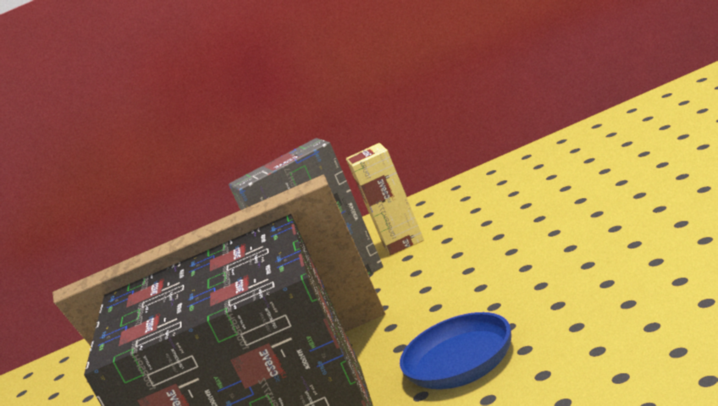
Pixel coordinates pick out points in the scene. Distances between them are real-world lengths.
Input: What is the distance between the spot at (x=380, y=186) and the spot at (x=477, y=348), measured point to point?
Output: about 19.7 cm
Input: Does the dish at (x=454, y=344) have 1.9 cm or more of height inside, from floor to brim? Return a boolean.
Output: false
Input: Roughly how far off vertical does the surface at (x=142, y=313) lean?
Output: about 90°
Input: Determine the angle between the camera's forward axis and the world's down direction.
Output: about 71°
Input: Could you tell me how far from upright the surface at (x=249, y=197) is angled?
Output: about 0°
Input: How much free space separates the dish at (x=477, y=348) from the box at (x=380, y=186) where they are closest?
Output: about 15.8 cm
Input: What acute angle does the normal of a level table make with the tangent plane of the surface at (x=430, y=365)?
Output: about 90°
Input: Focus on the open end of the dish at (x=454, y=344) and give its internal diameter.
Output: about 6.3 cm
